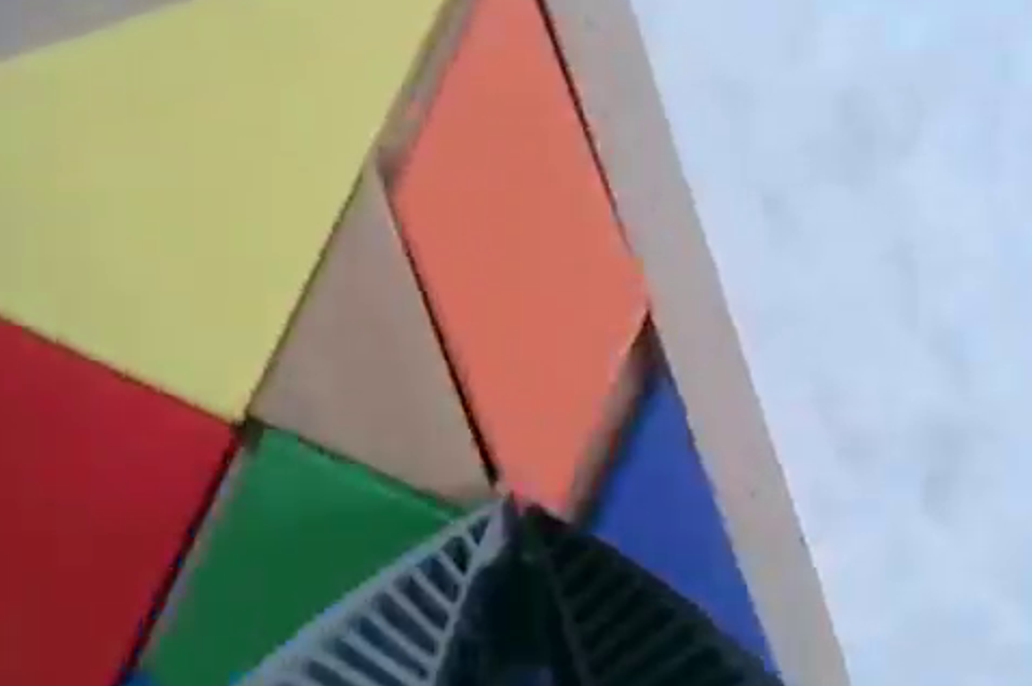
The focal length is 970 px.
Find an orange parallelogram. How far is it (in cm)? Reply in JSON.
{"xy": [512, 231], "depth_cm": 12.0}
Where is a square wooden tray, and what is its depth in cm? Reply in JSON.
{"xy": [629, 167], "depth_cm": 12.1}
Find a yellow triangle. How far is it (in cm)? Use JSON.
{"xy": [188, 167], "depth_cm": 11.6}
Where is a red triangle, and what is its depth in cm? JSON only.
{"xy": [14, 514], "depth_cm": 11.8}
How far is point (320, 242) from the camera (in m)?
0.118
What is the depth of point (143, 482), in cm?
11.9
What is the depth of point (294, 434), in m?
0.121
